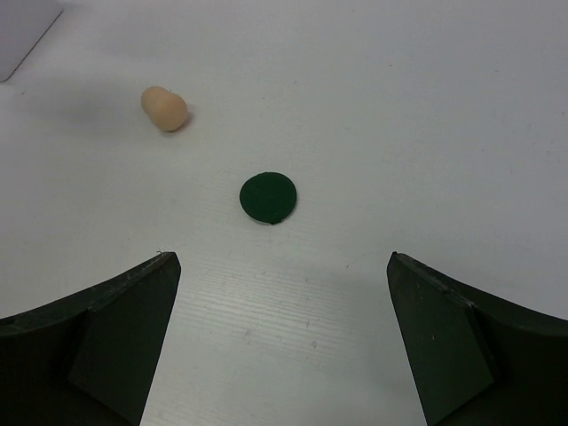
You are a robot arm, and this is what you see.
The flat dark-green round compact: which way does the beige sponge have to move to get there, right or left?
right
Would the robot find the beige sponge narrow enough for its fingers, which open to 9.2 centimetres? Write 1 for yes and 0 for no.
1
Is the flat dark-green round compact slimmer than 3 centimetres? Write 1 for yes and 0 for no.
0
Relative to the photo, should the flat dark-green round compact be pushed down or up so it arrives at the beige sponge?
up
